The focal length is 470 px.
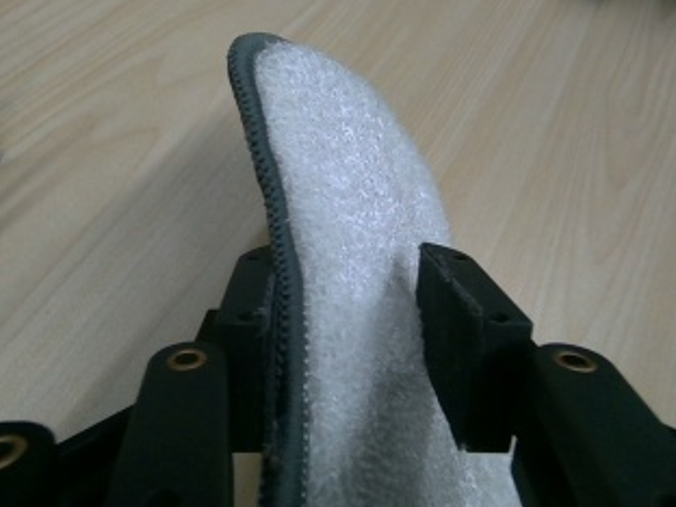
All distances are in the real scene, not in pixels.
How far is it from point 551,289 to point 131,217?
153mm

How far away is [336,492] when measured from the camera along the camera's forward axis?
84 mm

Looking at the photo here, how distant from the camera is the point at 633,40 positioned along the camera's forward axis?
10.83 inches

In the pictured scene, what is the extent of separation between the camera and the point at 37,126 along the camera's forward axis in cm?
15.8

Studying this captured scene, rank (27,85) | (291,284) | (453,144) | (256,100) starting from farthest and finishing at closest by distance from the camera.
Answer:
(453,144), (27,85), (256,100), (291,284)

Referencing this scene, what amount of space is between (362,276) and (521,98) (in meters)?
0.164

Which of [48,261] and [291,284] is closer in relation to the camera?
[291,284]

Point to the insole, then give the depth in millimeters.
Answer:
[360, 261], 112 millimeters

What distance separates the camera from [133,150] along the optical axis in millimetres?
163

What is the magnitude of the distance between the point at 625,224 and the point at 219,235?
168 mm

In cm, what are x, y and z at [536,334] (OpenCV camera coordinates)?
(6.9, 2.9, 17.0)

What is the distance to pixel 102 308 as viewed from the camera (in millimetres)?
136

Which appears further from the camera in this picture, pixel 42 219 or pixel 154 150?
pixel 154 150

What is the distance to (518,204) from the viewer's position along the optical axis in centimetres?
19.6

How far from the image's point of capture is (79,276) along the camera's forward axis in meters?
0.139

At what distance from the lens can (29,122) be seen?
0.158 meters

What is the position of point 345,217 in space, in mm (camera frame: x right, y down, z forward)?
(2, -9, 117)

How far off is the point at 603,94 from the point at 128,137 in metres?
0.227
